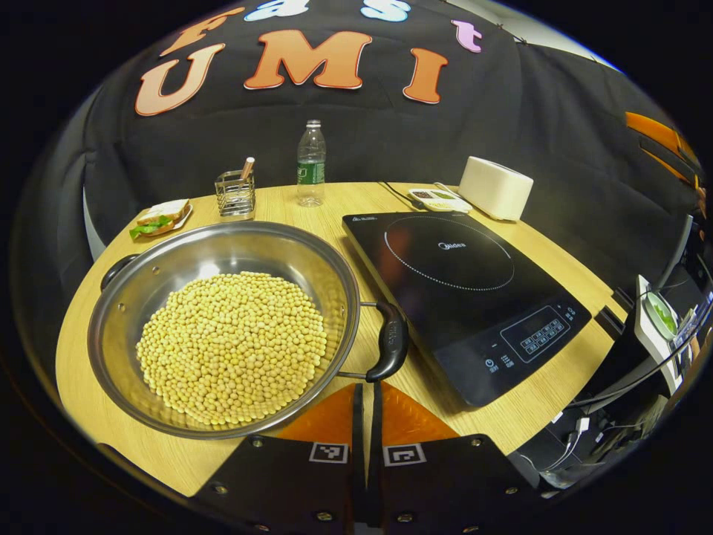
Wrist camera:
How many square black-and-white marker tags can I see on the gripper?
There are two marker tags, one on each side of the gripper.
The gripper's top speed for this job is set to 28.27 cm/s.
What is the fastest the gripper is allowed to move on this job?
28.27 cm/s
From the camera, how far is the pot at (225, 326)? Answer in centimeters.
Roughly 21.7 cm
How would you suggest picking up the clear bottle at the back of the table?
Grip it gently around the middle and keep it upright so it doesn't get squashed or tip over.
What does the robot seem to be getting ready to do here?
Handling food for cooking
